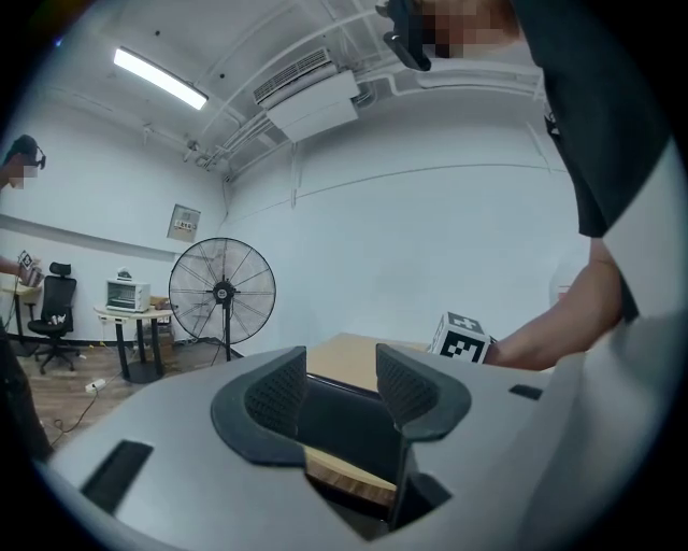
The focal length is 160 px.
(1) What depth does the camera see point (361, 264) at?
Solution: approx. 1384mm
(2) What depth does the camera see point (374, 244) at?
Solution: approx. 1353mm
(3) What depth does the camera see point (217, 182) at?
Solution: approx. 2423mm
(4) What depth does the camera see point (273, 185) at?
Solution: approx. 2058mm
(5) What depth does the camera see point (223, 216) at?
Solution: approx. 2597mm
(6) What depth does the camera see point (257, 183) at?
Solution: approx. 2260mm
